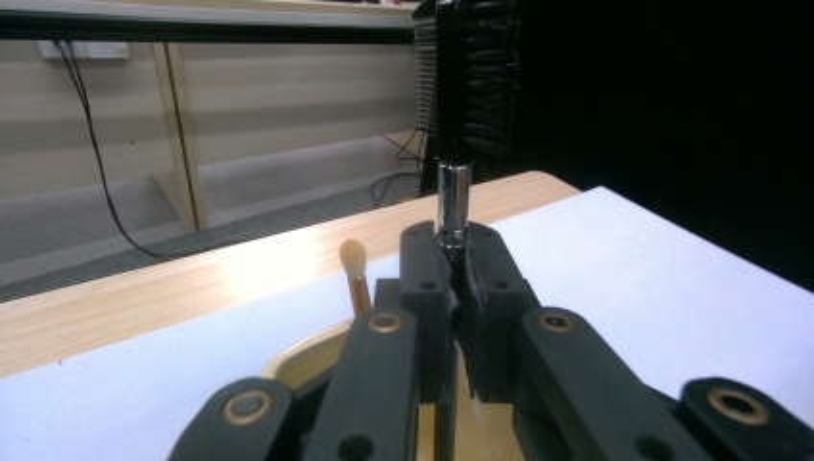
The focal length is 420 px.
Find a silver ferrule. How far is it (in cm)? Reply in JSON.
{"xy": [454, 173], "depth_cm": 8.9}
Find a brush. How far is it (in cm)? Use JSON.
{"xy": [352, 250], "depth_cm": 15.4}
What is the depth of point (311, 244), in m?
0.41
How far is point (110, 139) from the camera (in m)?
1.11
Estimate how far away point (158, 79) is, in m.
1.12
